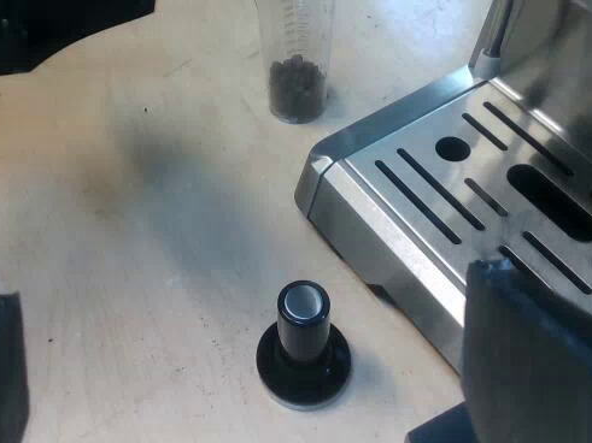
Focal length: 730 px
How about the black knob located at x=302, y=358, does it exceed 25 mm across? Yes.
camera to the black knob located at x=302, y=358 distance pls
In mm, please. 367 mm.
